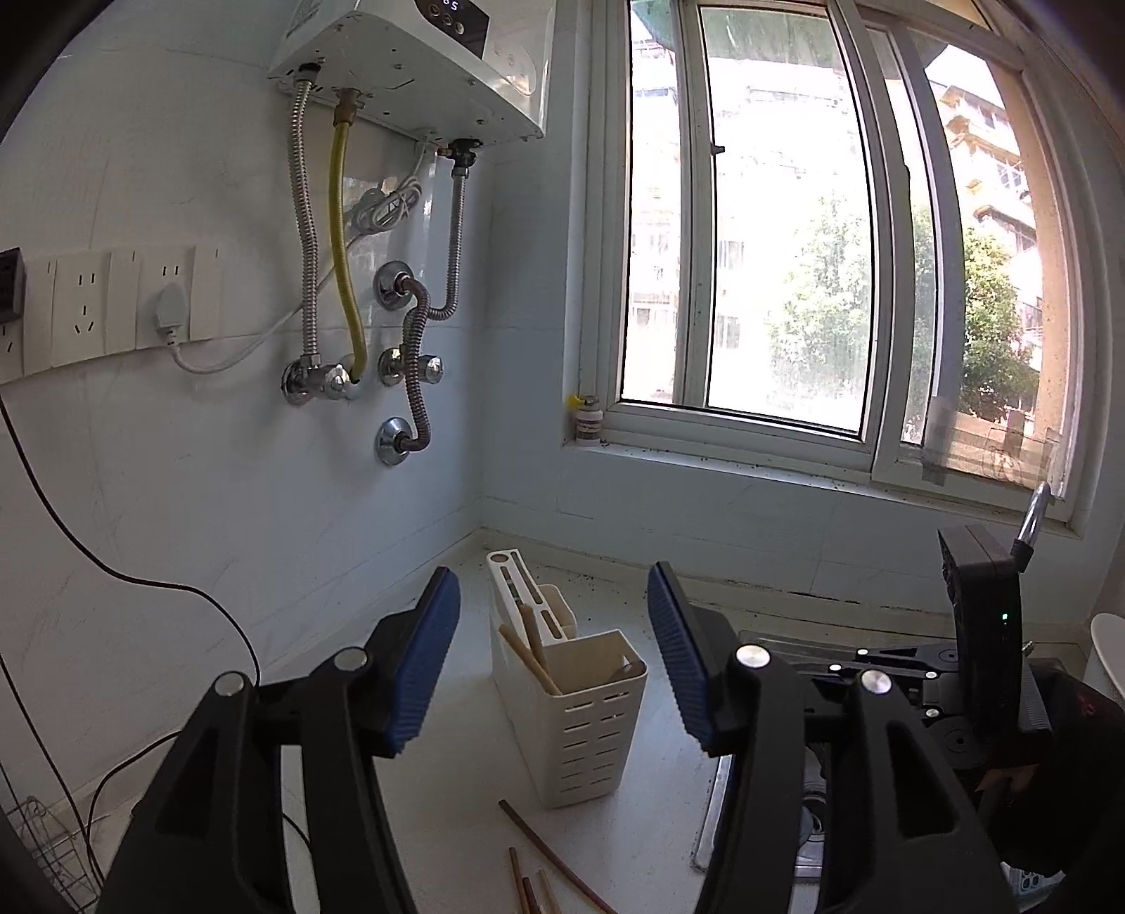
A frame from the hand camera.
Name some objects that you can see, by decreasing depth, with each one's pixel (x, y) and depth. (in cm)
small bottle: [588, 415], 69.2 cm
braided metal hose: [415, 320], 44.8 cm
yellow gas hose: [344, 287], 37.5 cm
braided metal hose: [297, 155], 25.7 cm

